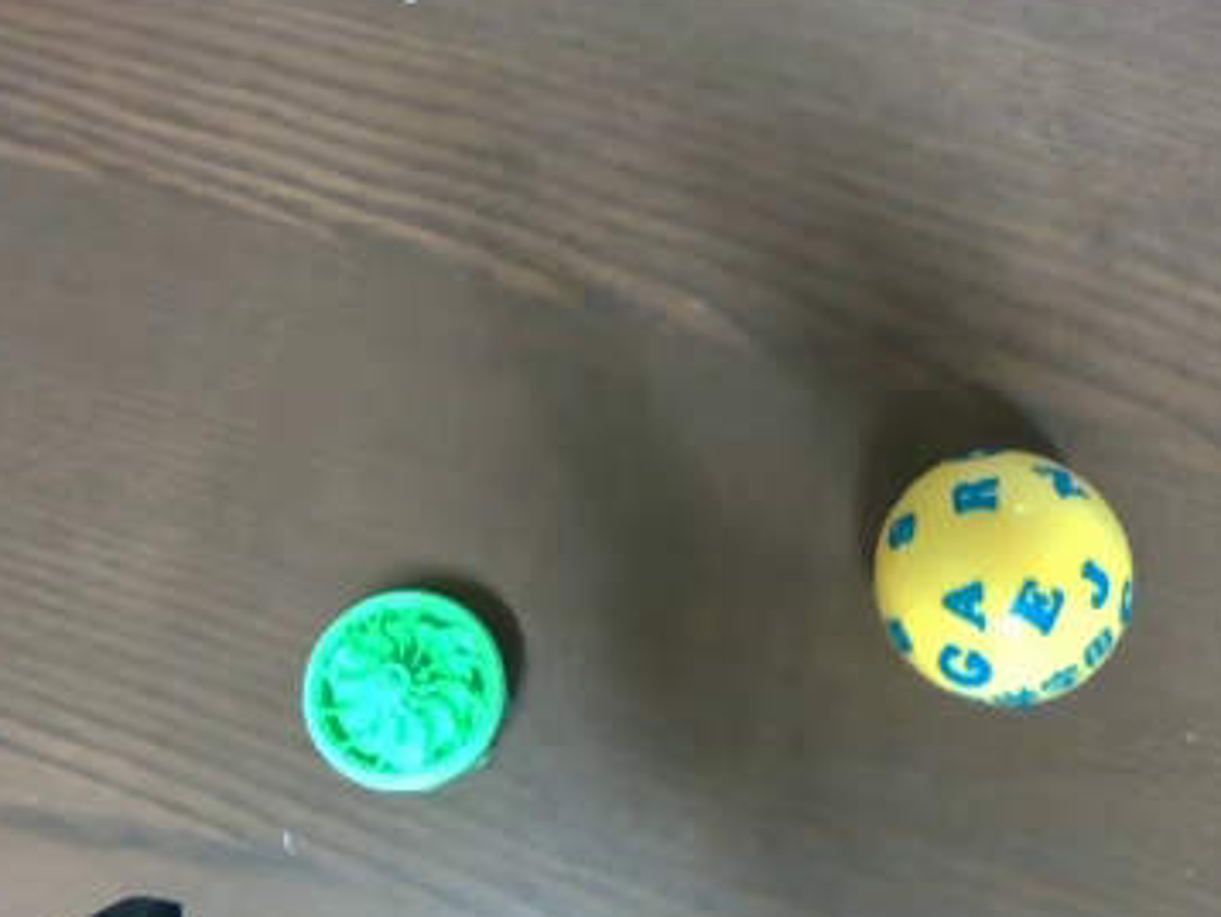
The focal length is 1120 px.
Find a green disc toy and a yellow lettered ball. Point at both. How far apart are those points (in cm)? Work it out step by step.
Green disc toy: at (401, 699), depth ≈ 28.6 cm
Yellow lettered ball: at (1003, 538), depth ≈ 26.3 cm
Difference across the image ≈ 15.4 cm
Depth difference = 28.6 - 26.3 = 2.3 cm
Straight-line distance = √(difference across the image² + depth difference²) = √(15.4² + 2.3²) = 15.6 cm
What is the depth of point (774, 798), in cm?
30.7
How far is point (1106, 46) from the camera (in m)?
0.374
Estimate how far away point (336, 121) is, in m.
0.355
